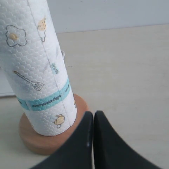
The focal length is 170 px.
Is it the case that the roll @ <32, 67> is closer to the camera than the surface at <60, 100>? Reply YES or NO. YES
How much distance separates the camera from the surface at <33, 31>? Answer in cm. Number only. 17.0
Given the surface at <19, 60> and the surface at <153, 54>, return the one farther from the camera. surface at <153, 54>
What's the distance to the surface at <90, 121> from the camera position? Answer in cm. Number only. 10.0
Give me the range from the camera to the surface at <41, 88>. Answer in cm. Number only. 21.0
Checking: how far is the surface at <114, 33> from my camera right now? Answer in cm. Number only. 60.9
